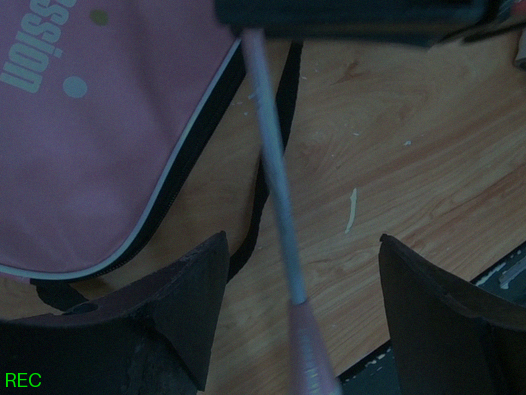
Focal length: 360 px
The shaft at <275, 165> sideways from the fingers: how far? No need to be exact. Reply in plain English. Should be 11 millimetres to the left.
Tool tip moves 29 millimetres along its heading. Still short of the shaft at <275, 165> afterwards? Nope
